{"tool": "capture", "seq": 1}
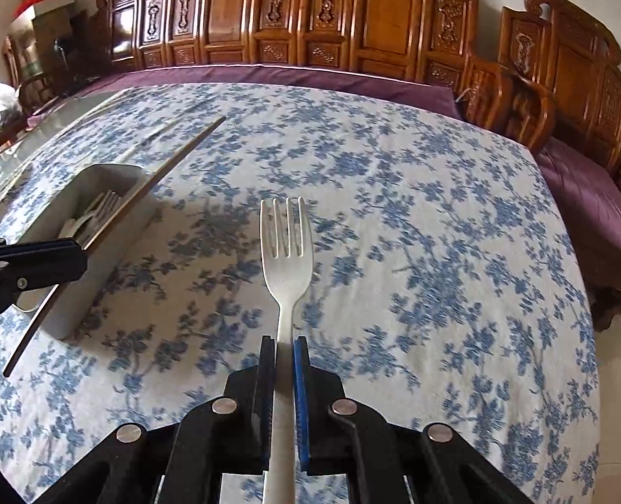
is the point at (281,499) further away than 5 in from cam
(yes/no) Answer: No
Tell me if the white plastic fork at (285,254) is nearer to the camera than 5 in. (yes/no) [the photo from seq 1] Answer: No
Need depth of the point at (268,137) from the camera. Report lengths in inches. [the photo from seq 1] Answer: Around 17.7 in
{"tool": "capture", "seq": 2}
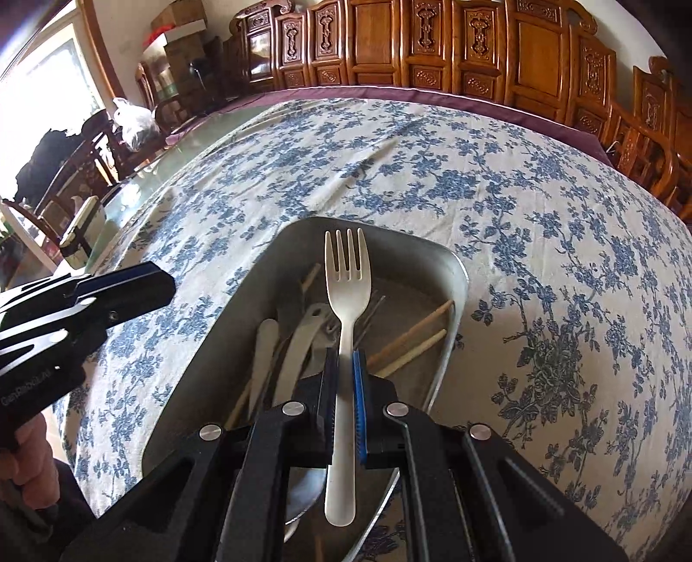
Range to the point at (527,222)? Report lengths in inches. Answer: Around 8.5 in
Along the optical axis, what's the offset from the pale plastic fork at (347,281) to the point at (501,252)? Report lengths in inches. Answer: Around 2.2 in
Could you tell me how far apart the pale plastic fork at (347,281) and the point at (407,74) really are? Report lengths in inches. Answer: Around 46.3 in
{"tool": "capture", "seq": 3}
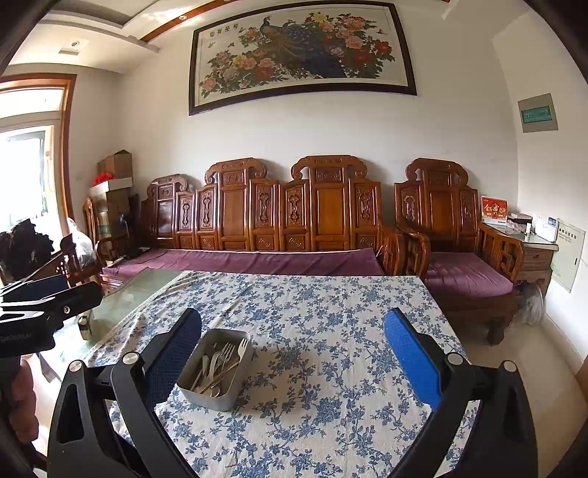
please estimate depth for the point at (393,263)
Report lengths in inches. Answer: Around 39.9 in
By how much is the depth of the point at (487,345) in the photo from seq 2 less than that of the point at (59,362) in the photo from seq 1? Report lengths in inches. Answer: 1.6 in
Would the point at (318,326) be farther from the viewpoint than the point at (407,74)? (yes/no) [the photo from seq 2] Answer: No
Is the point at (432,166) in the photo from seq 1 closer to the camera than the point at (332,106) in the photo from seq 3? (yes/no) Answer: Yes
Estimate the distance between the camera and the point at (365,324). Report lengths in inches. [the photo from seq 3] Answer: Around 23.6 in
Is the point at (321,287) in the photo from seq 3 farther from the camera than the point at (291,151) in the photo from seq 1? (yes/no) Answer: Yes
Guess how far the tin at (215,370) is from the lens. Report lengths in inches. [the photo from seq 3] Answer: Around 17.5 in
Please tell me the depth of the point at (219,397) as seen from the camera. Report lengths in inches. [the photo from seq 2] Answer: Around 6.0 in
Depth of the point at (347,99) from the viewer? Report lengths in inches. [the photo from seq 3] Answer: Around 52.1 in
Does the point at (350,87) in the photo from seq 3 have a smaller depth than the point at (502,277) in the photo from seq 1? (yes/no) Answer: No
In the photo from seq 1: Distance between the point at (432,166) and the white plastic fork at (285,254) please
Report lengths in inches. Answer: Around 13.9 in
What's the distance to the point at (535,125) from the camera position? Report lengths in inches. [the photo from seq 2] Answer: Around 22.8 in
